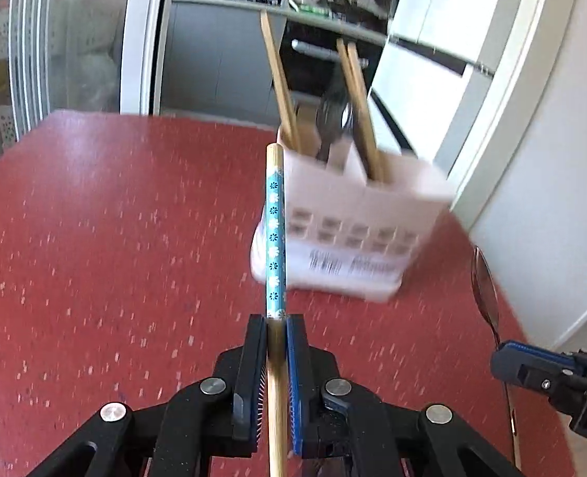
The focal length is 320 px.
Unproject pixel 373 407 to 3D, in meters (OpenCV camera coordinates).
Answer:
(0.020, 0.041, 0.069)

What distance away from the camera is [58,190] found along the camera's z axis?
0.32m

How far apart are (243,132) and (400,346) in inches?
17.39

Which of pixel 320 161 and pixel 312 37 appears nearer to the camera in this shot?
pixel 320 161

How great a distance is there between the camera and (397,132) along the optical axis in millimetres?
944

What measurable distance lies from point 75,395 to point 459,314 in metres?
0.39

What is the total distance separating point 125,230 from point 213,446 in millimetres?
295

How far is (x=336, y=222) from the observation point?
256 millimetres

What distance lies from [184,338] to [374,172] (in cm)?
21.9

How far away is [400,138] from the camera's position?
912mm

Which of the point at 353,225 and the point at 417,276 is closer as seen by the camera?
the point at 353,225

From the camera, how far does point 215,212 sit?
366mm

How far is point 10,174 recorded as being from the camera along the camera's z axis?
0.32m

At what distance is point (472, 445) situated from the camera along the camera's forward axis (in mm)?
53

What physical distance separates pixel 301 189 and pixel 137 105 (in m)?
0.50

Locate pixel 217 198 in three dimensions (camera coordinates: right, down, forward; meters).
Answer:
(-0.093, -0.049, 0.386)

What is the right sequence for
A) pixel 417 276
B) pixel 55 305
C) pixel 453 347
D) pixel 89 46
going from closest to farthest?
pixel 55 305, pixel 453 347, pixel 417 276, pixel 89 46

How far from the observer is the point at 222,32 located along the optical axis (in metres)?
1.62

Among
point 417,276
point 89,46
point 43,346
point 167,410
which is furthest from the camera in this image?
point 89,46

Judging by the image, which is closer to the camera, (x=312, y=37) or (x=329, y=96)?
(x=329, y=96)

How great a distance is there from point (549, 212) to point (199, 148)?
72.5 centimetres

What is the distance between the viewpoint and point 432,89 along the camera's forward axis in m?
0.73

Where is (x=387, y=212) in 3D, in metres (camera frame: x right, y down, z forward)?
(0.074, -0.021, 0.247)
